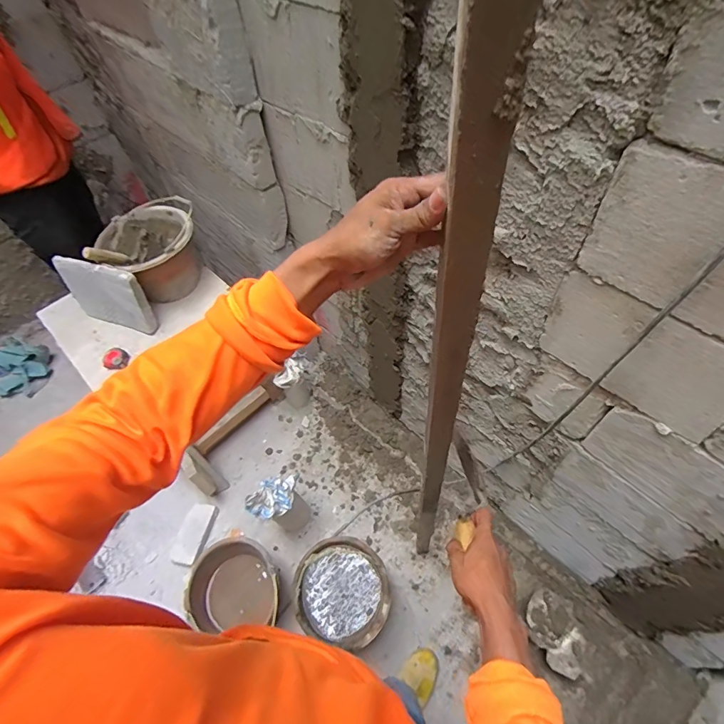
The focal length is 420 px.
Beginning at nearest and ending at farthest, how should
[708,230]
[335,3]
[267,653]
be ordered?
[267,653], [708,230], [335,3]

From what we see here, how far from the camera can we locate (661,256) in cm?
53.9

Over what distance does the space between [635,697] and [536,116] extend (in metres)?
1.46

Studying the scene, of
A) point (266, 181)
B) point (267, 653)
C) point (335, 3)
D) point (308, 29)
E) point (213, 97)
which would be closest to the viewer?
point (267, 653)

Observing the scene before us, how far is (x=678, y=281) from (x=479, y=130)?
0.43m

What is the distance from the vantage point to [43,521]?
27.6 cm

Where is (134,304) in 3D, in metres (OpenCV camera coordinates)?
(-0.648, -0.163, 1.200)

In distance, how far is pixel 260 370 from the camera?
40.9 cm

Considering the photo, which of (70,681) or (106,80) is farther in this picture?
(106,80)

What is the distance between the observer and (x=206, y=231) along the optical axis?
1.55m

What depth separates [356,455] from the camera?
1.60 meters

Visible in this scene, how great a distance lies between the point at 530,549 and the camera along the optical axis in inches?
53.15

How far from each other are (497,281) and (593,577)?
962 mm

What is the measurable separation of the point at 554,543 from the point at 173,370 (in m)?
1.26

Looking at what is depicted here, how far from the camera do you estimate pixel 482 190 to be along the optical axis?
0.993 ft

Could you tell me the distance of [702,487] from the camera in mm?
726

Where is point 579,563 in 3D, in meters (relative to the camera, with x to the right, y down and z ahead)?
(0.633, 0.585, 1.225)

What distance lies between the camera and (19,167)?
118.6 centimetres

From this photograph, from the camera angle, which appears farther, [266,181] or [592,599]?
[592,599]

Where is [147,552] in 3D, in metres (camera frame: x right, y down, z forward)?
(-0.729, 0.649, 1.434)

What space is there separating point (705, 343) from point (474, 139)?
49.9 cm

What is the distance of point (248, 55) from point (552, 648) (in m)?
1.61

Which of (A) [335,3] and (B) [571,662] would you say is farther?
(B) [571,662]
